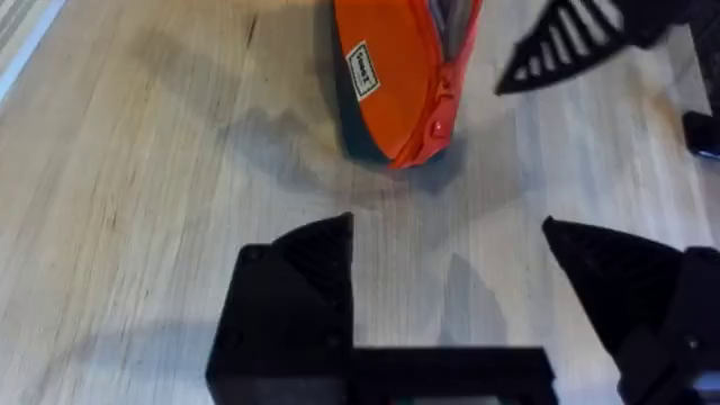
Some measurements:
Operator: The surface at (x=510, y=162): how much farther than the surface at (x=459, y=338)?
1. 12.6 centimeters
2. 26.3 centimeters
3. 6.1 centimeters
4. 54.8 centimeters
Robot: 3.
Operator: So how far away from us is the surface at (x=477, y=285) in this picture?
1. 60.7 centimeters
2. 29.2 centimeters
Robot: 2.
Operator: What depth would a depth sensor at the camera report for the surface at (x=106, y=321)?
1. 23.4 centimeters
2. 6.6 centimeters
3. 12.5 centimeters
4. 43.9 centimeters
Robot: 1.
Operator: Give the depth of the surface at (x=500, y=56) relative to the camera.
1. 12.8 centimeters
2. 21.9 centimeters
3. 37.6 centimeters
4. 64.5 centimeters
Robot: 3.
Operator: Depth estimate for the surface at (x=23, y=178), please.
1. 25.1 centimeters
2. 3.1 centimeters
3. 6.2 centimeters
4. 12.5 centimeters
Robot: 1.
